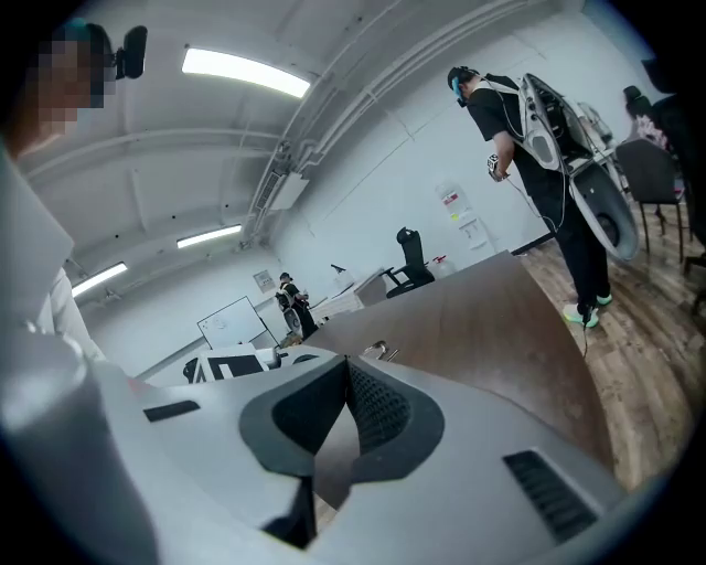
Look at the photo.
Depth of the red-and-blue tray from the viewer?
no red-and-blue tray in view
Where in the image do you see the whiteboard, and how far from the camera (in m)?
<234, 321>, 3.21 metres
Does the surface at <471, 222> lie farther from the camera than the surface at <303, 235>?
no
